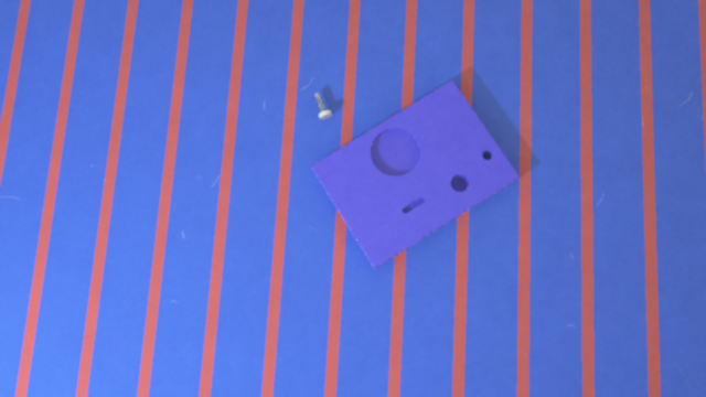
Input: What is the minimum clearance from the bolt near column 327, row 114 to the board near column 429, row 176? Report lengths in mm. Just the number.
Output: 34
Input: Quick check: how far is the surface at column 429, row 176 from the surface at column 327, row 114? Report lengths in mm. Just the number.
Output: 112
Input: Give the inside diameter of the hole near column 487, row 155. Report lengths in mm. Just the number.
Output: 9
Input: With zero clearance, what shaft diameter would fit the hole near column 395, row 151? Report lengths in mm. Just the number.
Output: 45
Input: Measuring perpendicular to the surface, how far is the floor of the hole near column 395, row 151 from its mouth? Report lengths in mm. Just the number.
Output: 5
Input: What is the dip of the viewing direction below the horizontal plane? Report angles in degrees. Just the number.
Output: 79
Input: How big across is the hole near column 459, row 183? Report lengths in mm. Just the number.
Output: 16
